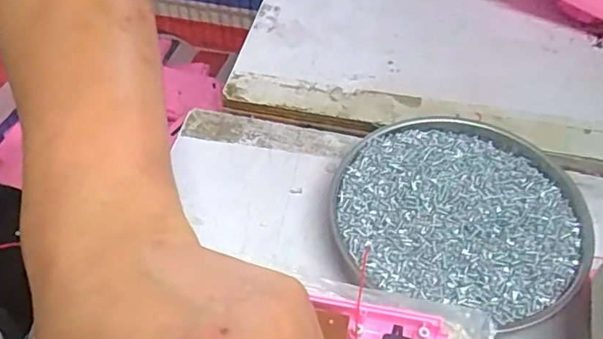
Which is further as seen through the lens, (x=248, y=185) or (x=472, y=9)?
(x=472, y=9)

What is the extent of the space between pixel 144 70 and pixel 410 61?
0.711 feet

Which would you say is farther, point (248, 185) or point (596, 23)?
point (596, 23)

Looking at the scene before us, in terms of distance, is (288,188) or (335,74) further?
(335,74)

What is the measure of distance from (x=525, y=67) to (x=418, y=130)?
10.6cm

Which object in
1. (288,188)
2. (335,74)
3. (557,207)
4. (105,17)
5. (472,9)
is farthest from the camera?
(472,9)

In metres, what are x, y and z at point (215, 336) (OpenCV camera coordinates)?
(-0.024, 0.046, 0.154)

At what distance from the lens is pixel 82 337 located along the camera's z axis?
0.526 ft

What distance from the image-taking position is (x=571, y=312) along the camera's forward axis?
0.287 m

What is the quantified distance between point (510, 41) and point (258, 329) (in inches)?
12.95

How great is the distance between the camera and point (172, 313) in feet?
0.527

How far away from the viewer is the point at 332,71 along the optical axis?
1.288ft

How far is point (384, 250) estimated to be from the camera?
299mm

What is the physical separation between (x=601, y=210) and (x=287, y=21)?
0.252 m

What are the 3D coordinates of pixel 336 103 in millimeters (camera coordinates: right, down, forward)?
(23, -44, 371)

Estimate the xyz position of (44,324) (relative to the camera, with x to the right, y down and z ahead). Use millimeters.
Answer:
(-80, 48, 170)

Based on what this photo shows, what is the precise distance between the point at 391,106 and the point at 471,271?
0.418 feet

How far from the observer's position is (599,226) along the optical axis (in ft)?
1.045

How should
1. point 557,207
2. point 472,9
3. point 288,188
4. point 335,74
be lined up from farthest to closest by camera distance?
point 472,9 > point 335,74 > point 288,188 > point 557,207

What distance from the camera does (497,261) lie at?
296 mm

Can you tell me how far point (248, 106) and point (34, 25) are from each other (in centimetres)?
15.8

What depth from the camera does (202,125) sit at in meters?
0.379

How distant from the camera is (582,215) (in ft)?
1.007
